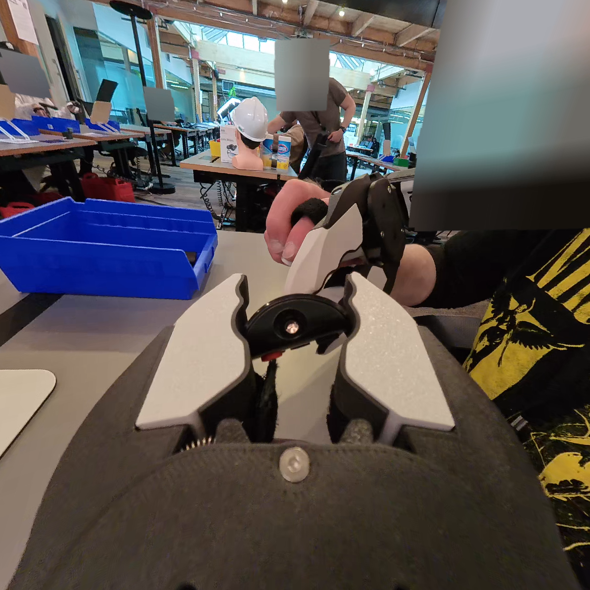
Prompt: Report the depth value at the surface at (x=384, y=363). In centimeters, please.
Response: Depth: 7.5 cm.

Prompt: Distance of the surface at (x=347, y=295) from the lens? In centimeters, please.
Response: Close to 12.2 cm.

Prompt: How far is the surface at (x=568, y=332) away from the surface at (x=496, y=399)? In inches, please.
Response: Approximately 4.1 in.

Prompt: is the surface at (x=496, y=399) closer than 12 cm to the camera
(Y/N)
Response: N

